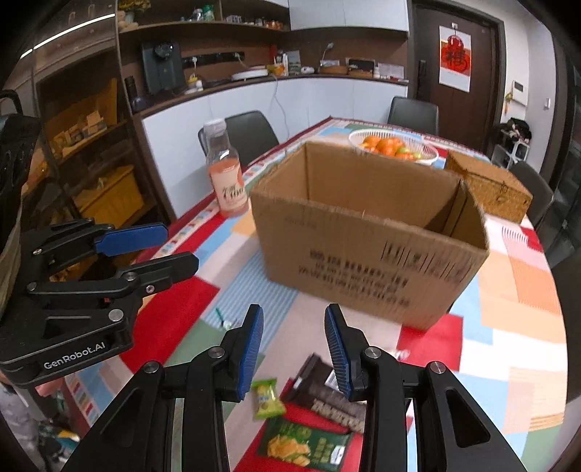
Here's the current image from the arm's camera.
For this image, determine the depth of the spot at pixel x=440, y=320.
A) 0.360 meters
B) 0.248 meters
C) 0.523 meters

B

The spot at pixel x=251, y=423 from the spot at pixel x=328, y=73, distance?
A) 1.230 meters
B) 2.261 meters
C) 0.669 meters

B

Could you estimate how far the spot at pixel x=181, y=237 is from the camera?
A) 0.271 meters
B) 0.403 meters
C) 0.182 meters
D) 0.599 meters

B

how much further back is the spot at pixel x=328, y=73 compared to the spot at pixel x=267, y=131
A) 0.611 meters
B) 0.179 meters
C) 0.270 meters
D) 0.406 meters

A

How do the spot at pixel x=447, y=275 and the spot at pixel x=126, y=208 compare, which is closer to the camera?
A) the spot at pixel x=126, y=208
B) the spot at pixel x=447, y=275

B

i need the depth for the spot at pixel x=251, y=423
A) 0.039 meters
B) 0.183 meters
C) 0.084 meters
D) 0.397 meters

B

